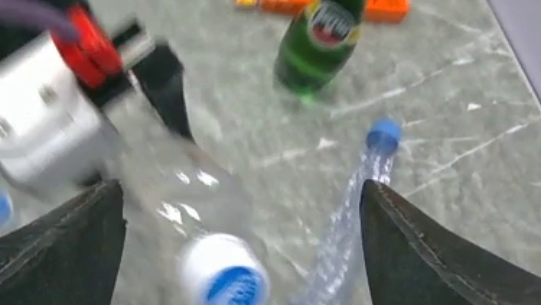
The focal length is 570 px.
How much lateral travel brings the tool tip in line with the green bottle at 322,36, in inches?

2.3in to the right

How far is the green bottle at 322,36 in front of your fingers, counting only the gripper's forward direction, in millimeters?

312mm

